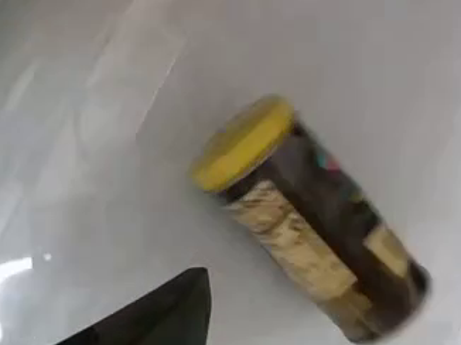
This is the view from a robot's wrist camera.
**The yellow-lidded spice jar at (280, 184): lateral and vertical shift needed to align the TCP?**
left 17 mm and up 7 mm

**How far should I advance the hand so its fingertips are level with the yellow-lidded spice jar at (280, 184)?**
about 58 mm

**In the camera's picture, would you move the gripper up or down to point at the yellow lid at (255, 130)?**
up

**How much left-right adjustment before the fingers are lined up with the yellow lid at (255, 130)?**
left 26 mm

